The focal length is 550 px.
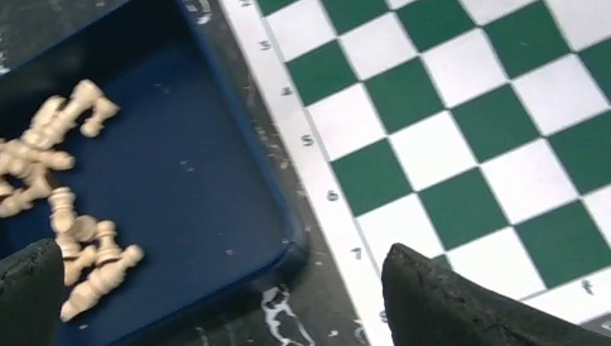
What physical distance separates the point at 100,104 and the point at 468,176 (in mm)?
232

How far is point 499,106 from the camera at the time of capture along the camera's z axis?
0.325 m

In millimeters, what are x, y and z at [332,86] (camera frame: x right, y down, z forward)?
(15, -53, 343)

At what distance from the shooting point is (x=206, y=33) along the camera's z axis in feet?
1.211

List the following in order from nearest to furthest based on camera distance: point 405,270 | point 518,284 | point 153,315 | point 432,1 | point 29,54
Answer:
point 405,270, point 518,284, point 153,315, point 432,1, point 29,54

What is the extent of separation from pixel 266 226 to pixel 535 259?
14.5 cm

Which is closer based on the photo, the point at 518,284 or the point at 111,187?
the point at 518,284

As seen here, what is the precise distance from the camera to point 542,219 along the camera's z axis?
30.5 cm

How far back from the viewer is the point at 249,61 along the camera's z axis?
35.8 centimetres

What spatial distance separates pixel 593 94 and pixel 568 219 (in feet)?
0.233

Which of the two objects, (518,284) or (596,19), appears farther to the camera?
(596,19)

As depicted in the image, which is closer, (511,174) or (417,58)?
(511,174)

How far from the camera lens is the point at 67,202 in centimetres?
33.9

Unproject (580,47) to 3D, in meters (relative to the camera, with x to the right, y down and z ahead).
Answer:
(0.150, -0.069, 0.327)

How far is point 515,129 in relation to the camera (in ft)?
1.050

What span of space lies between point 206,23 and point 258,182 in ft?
0.396

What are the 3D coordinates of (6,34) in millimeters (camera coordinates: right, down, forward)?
(-232, -108, 398)

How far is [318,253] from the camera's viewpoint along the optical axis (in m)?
0.318

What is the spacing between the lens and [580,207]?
304mm

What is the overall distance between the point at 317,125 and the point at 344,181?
39 millimetres

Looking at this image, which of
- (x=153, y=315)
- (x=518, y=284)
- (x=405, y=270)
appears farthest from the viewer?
(x=153, y=315)

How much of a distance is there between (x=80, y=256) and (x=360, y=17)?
9.13 inches

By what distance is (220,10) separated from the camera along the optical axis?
1.220 ft
